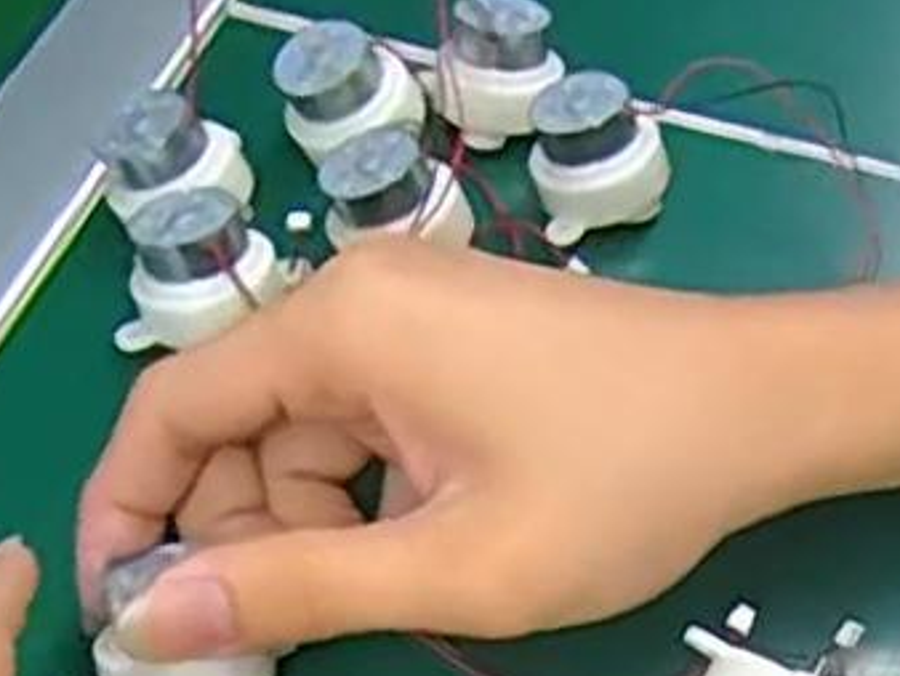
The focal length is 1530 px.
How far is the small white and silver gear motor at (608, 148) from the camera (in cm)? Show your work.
Edges: (575, 72), (575, 245)
True size ≈ 4.1 cm
Size in pixels = 245 - 72 = 173 px
Depth = focal length · true size / size in pixels = 1530 · 4.1 / 173 = 36.3 cm
